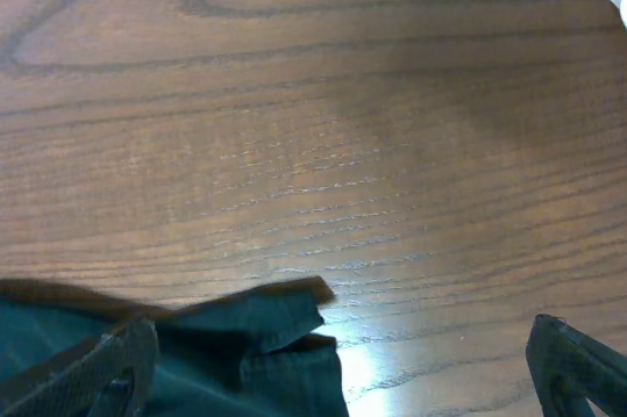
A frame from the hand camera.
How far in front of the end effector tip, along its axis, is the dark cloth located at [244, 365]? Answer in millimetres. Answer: 84
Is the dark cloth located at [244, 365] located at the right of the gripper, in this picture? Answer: no
